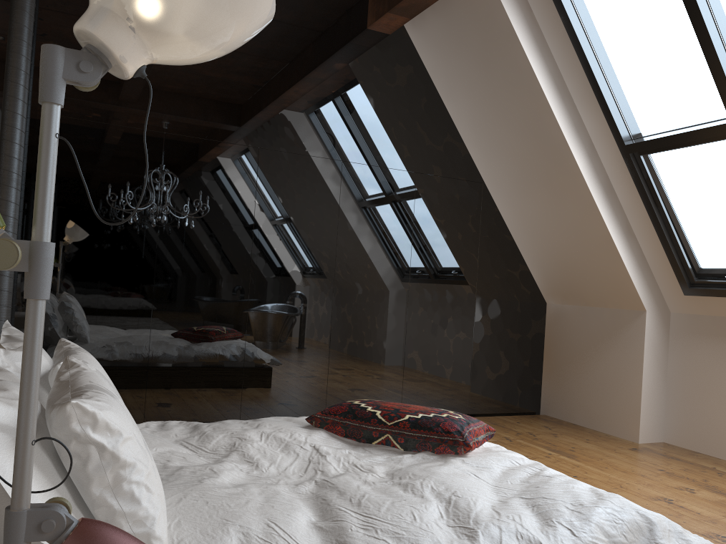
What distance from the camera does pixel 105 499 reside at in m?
1.33

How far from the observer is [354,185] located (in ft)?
16.2

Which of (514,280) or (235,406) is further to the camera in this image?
(514,280)

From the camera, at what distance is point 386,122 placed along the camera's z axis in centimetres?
507

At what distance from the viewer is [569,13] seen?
13.4ft

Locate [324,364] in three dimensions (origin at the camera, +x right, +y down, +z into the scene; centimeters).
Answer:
(-29, 71, 485)

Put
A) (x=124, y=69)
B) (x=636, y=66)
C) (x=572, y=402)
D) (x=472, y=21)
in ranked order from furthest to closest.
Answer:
(x=572, y=402)
(x=472, y=21)
(x=636, y=66)
(x=124, y=69)

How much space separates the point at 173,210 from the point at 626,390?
12.0ft

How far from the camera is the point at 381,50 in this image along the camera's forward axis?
16.5 feet

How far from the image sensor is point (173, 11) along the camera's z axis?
815mm

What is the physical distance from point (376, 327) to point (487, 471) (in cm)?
274

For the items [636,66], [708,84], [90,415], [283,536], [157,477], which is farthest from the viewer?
[636,66]

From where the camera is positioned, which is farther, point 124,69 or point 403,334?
point 403,334

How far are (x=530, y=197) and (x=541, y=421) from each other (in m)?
1.90

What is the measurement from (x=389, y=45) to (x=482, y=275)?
2.05 meters

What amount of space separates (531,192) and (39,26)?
3.66 meters

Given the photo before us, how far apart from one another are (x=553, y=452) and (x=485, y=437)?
179 centimetres

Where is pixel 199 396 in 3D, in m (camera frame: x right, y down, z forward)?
(-1.15, 0.87, 4.45)

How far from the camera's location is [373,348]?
5.03 metres

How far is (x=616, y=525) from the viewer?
1905 millimetres

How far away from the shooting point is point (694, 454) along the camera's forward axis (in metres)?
4.53

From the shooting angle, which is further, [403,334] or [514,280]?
[514,280]

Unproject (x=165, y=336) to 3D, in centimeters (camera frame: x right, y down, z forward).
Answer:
(-136, 44, 435)
